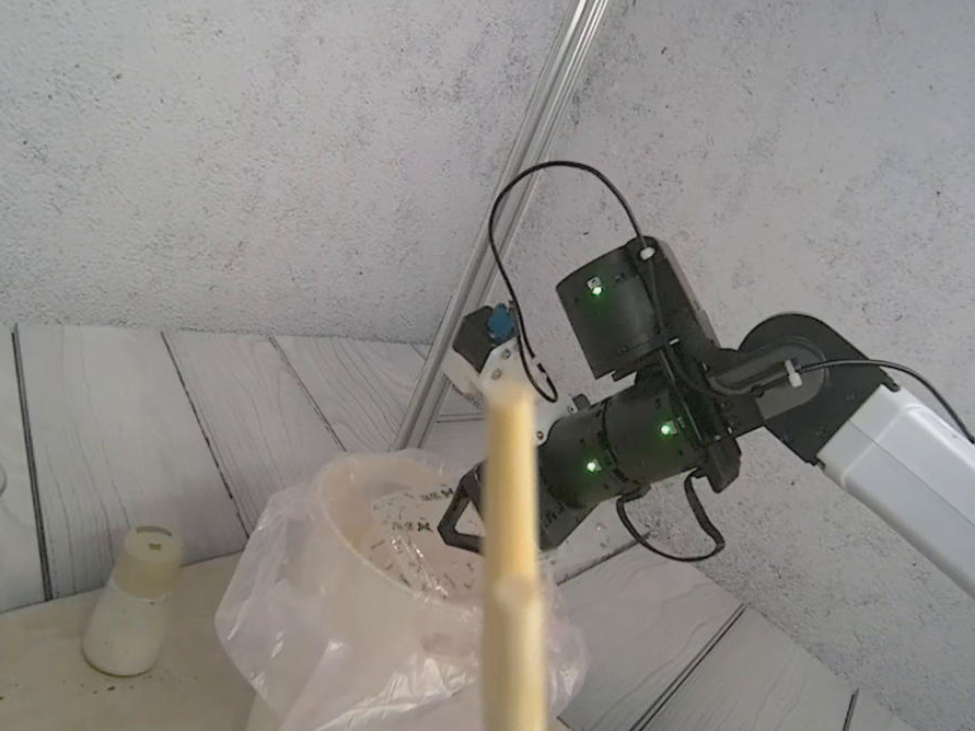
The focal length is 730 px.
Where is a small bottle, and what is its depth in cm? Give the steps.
Location: (127, 623)
Edge pixels: (111, 673), (160, 528)
Size in the image = √((160 - 111)² + (673 - 528)²) = 153 px
True size ≈ 12.0 cm
Depth = focal length · true size / size in the image = 730 · 12.0 / 153 = 57.3 cm
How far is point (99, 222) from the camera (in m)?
0.563
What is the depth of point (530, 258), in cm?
92.4
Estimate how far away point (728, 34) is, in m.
0.773
